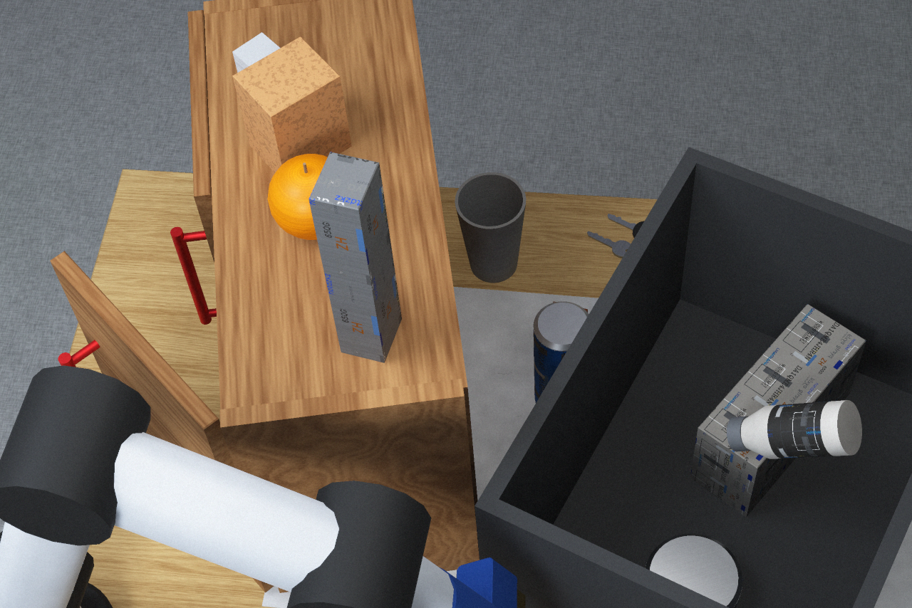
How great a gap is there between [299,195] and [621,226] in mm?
512

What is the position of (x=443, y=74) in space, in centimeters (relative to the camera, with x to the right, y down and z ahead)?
(-2.1, -38.5, 263.5)

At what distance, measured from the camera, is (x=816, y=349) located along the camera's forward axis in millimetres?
1421

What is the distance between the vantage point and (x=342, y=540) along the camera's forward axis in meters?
1.062

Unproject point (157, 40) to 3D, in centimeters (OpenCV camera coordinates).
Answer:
(-51.4, -45.4, 271.1)

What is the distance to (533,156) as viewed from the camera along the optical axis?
2.528 meters

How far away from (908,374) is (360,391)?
0.579 m

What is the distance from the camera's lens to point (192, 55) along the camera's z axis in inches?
54.25

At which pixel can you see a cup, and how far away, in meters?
[491, 209], 1.582 meters

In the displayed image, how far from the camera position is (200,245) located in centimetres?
164.6

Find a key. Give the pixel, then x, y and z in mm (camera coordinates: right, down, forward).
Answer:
(615, 246), at (164, -59, 1615)

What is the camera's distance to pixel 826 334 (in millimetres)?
1428

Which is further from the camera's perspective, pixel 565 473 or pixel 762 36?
pixel 762 36

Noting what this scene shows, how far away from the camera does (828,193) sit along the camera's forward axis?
96.74 inches

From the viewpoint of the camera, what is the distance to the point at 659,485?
146.1 cm

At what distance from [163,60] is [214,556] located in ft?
5.784

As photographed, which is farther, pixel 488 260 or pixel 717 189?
pixel 488 260

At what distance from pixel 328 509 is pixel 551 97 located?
1.607 m

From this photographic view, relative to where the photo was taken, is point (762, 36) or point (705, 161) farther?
point (762, 36)
